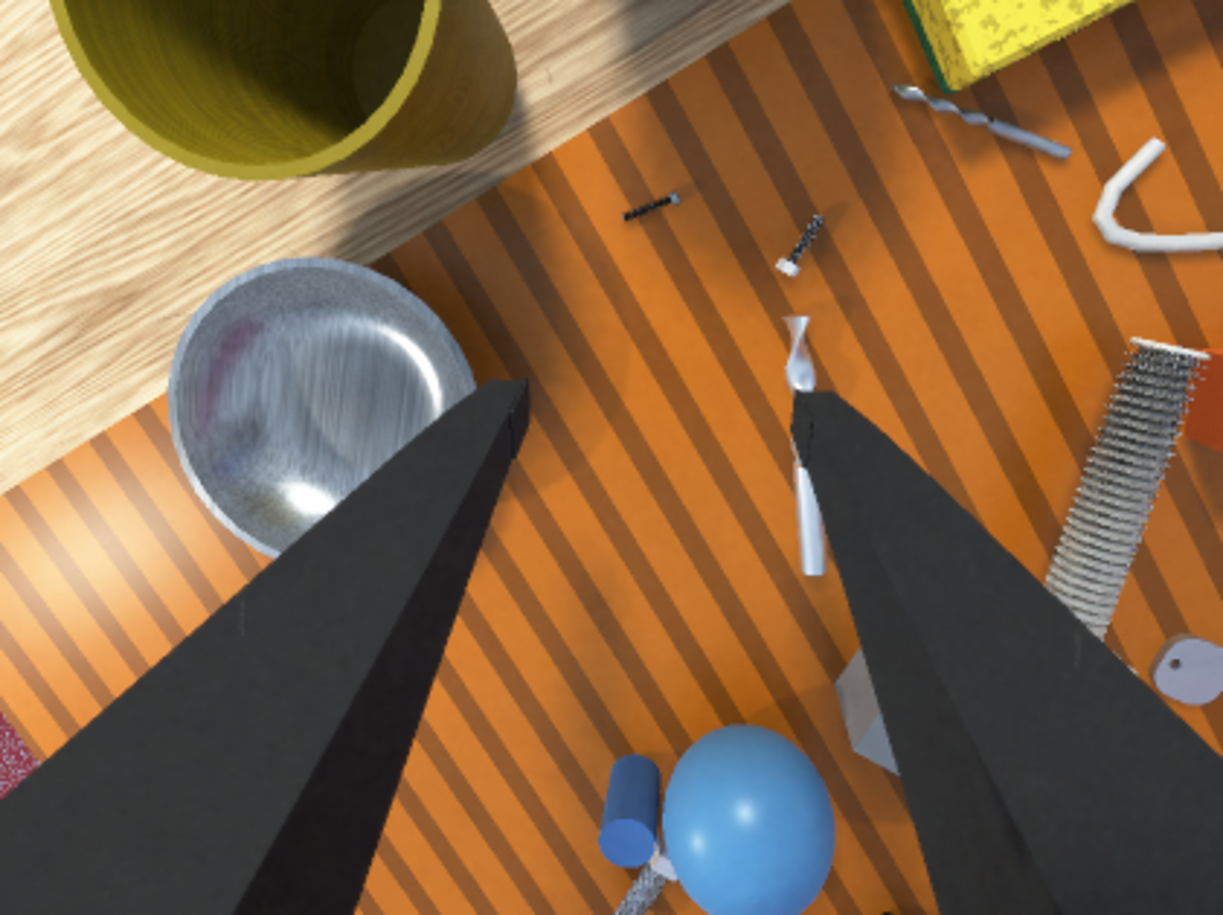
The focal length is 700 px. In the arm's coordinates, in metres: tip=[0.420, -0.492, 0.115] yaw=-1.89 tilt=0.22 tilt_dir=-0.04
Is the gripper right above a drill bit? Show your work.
Drill bit: at (806, 509)
Where the gripper would land: (675, 351)
Offset right in the picture ≈ 0.046 m
Offset up in the picture ≈ -0.050 m
Picture right, in the arm's axes = (cos(yaw), sin(yaw)) = (cos(-1.89), sin(-1.89)) = (-0.314, -0.949)
Picture up, in the arm's axes = (-sin(yaw), cos(yaw)) = (0.949, -0.314)
Move = offset right * picture right + offset up * picture up = 0.046 * (-0.314, -0.949) + (-0.050) * (0.949, -0.314) = (-0.062, -0.028) m
New position = tip + move = (0.420, -0.492) + (-0.062, -0.028) = (0.358, -0.520) m
Distance to move = sqrt((-0.062)^2 + (-0.028)^2) = 0.068 m
Lined up (within 0.02 m)? 0.068 >= 0.02, so no
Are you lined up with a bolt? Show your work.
Bolt: at (652, 207)
Where the gripper would land: (675, 351)
Offset right in the picture ≈ -0.009 m
Offset up in the picture ≈ 0.047 m
Picture right, in the arm's axes = (cos(yaw), sin(yaw)) = (cos(-1.89), sin(-1.89)) = (-0.314, -0.949)
Picture up, in the arm's axes = (-sin(yaw), cos(yaw)) = (0.949, -0.314)
Move = offset right * picture right + offset up * picture up = -0.009 * (-0.314, -0.949) + 0.047 * (0.949, -0.314) = (0.047, -0.006) m
New position = tip + move = (0.420, -0.492) + (0.047, -0.006) = (0.467, -0.498) m
Distance to move = sqrt(0.047^2 + (-0.006)^2) = 0.047 m
Lined up (within 0.02 m)? 0.047 >= 0.02, so no
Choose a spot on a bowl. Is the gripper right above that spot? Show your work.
Bowl: at (303, 390)
Where the gripper would land: (675, 351)
Offset right in the picture ≈ -0.128 m
Offset up in the picture ≈ -0.019 m
Picture right, in the arm's axes = (cos(yaw), sin(yaw)) = (cos(-1.89), sin(-1.89)) = (-0.314, -0.949)
Picture up, in the arm's axes = (-sin(yaw), cos(yaw)) = (0.949, -0.314)
Move = offset right * picture right + offset up * picture up = -0.128 * (-0.314, -0.949) + (-0.019) * (0.949, -0.314) = (0.022, 0.127) m
New position = tip + move = (0.420, -0.492) + (0.022, 0.127) = (0.442, -0.365) m
Distance to move = sqrt(0.022^2 + 0.127^2) = 0.129 m
Lined up (within 0.02 m)? 0.129 >= 0.02, so no
